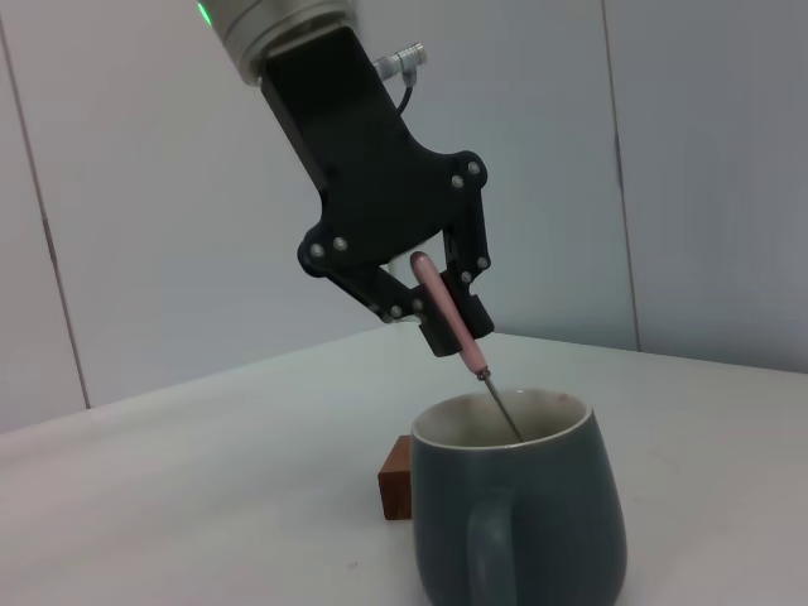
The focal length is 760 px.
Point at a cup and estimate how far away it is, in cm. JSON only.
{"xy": [520, 527], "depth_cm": 29.8}
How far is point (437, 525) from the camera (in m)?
0.312
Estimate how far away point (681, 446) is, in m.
0.507
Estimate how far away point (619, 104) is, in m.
0.723
